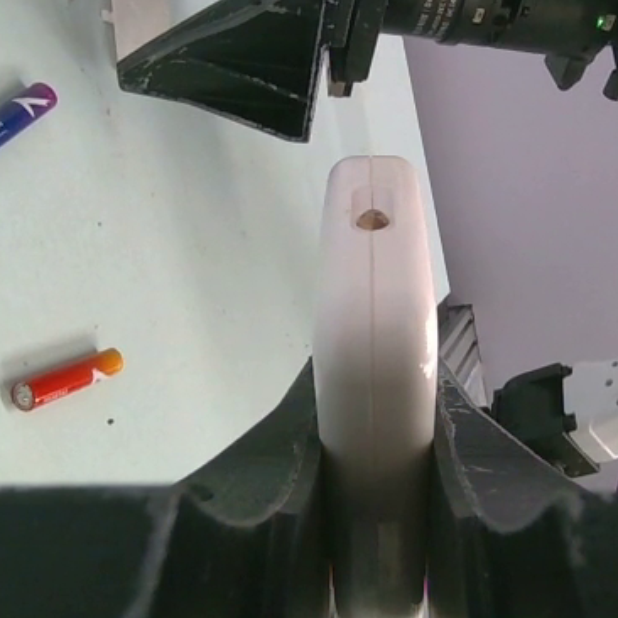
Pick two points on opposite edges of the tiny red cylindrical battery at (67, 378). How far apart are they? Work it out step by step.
True size ≈ 4.3 cm
Opposite edges: (12, 401), (122, 357)
Size in the image = sqrt((122 - 12)^2 + (401 - 357)^2) = 118 px
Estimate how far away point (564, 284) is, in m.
0.820
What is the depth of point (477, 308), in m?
0.866
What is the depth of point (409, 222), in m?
0.108
